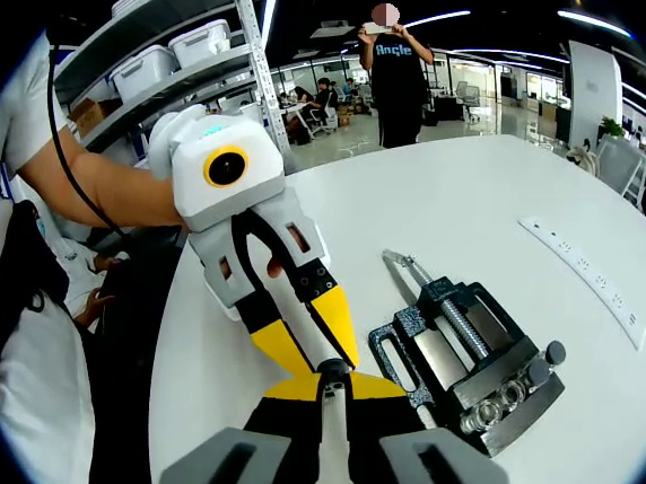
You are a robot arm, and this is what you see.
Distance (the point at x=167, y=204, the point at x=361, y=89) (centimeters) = 605.7
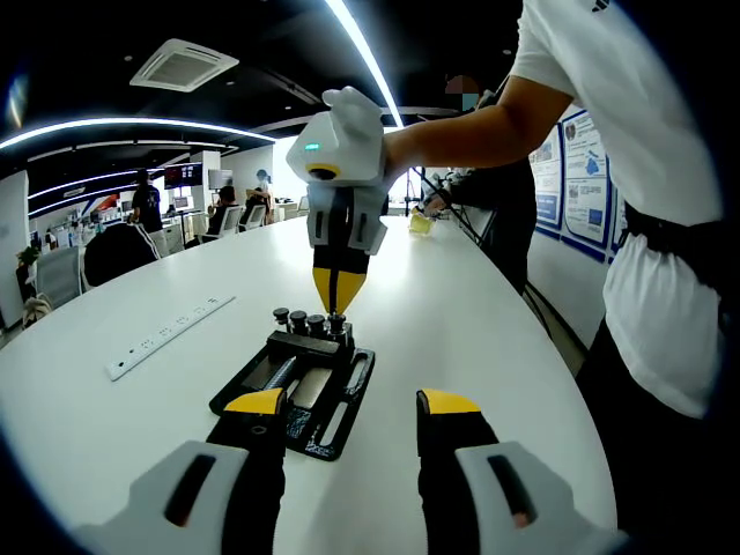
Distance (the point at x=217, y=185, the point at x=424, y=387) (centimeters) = 424.5
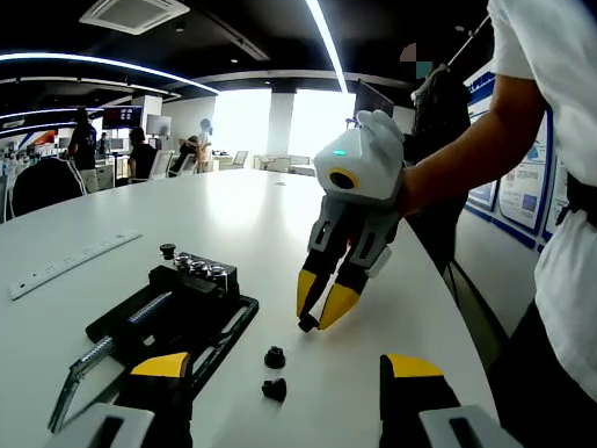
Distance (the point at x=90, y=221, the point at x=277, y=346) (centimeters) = 57.3
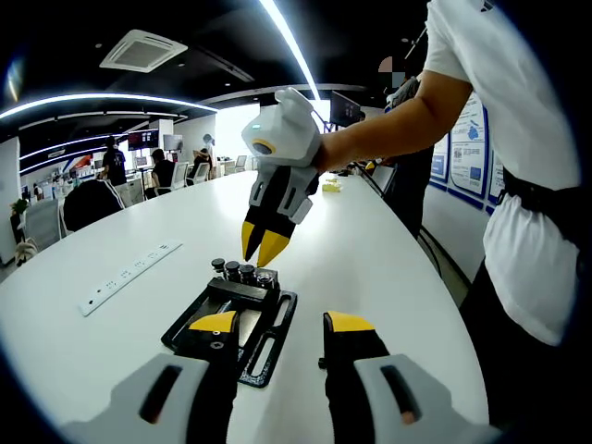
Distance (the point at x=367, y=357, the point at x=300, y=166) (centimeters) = 20.2
